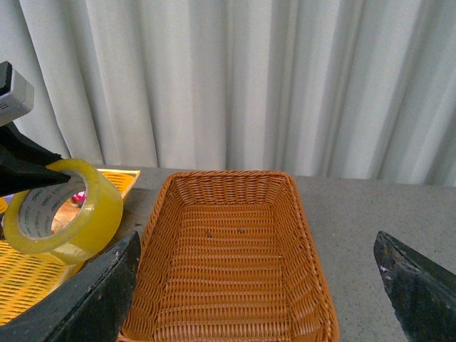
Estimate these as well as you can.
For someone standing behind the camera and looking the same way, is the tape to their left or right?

left

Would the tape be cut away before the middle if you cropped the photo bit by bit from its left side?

yes

